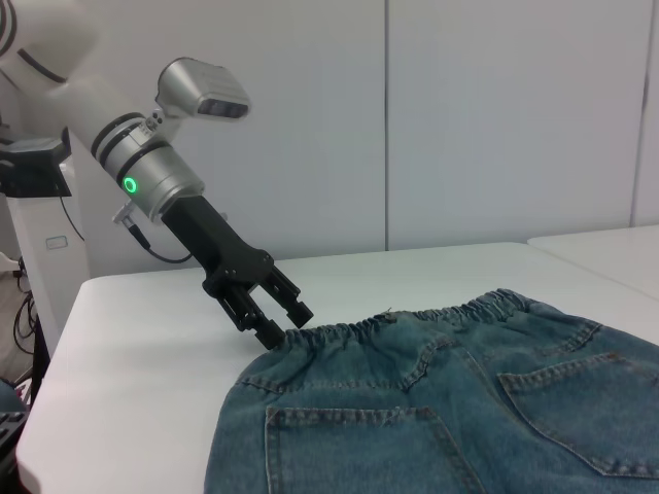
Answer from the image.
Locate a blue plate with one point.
can't see any blue plate

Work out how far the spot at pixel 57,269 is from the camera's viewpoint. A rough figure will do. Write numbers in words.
one hundred thirty-nine centimetres

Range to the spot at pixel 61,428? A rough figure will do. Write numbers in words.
forty-five centimetres

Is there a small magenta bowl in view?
no

